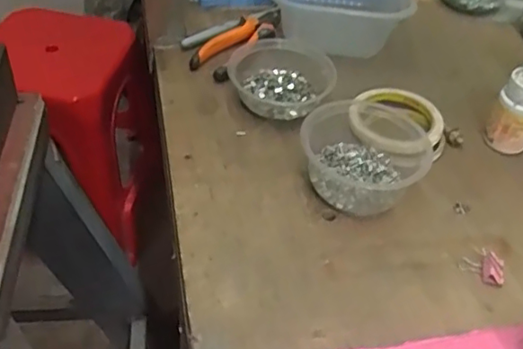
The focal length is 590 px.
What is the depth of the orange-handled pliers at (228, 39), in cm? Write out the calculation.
Opposite edges: (189, 60), (278, 13)
Real span across the view: about 12.6 cm
Span in pixels = sqrt((278 - 189)^2 + (60 - 13)^2) = 101 px
Depth = focal length * real span / span in pixels = 590 * 12.6 / 101 = 73.6 cm
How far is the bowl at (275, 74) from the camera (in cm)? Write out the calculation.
Opposite edges: (227, 75), (337, 75)
Real span across the view: about 12.2 cm
Span in pixels = 337 - 227 = 110 px
Depth = focal length * real span / span in pixels = 590 * 12.2 / 110 = 65.4 cm
